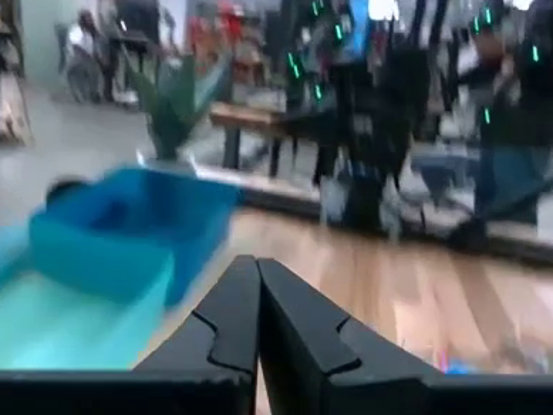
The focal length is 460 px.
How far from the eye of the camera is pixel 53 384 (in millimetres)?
32

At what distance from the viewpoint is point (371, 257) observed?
2.261ft

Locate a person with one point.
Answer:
(543,47)

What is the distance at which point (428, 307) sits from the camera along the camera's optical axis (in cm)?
57.3

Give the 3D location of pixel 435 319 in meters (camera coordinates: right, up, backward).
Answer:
(0.179, -0.127, -0.550)

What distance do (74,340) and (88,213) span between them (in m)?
0.26

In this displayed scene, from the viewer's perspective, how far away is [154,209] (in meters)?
0.72

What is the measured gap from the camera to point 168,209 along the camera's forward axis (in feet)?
2.35

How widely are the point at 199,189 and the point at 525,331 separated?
0.46 metres

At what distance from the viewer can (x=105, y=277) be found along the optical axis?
46.3 centimetres

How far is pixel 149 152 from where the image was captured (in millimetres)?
749

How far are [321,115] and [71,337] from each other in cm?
38.2

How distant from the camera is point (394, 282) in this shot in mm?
627

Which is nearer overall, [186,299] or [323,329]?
[323,329]

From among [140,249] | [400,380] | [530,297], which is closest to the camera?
[400,380]

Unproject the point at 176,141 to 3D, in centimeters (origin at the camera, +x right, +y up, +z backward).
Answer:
(-15.9, 10.5, -71.7)

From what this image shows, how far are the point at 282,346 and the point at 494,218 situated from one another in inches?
30.14

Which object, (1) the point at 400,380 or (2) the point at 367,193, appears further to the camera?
(2) the point at 367,193
